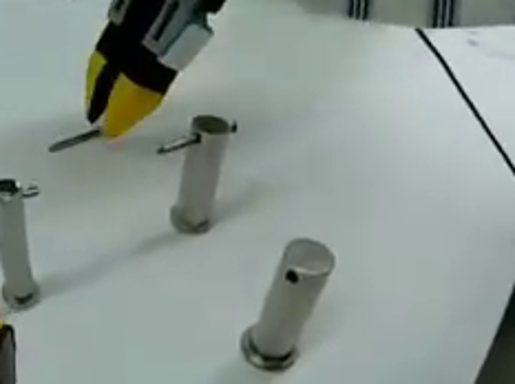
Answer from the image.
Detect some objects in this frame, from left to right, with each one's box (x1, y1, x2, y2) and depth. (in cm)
1. metal cylindrical pin: [170, 115, 237, 234], 22.6 cm
2. metal cylindrical pin: [241, 238, 336, 371], 16.3 cm

